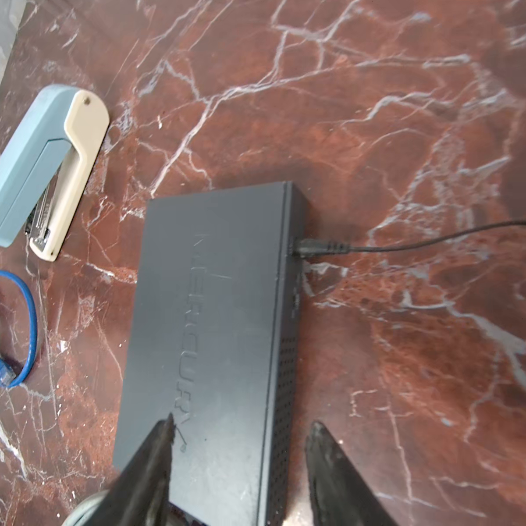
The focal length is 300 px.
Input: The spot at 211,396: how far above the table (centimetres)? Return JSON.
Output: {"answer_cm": 2.5}
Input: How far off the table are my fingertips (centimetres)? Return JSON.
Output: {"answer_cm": 7.0}
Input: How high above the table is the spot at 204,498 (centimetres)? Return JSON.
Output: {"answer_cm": 2.6}
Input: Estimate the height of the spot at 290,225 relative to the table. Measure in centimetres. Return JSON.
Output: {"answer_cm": 2.3}
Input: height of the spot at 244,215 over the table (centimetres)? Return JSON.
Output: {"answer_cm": 2.6}
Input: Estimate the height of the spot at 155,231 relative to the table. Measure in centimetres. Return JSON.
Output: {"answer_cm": 2.5}
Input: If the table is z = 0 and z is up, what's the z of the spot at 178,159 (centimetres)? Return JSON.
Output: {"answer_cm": 0.0}
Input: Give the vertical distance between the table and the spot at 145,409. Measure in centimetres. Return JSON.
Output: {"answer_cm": 2.5}
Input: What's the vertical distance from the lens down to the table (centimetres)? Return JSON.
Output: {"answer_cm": 15.7}
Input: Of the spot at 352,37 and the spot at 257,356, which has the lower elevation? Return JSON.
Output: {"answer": "spot at 352,37"}
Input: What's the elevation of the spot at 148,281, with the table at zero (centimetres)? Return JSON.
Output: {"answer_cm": 2.5}
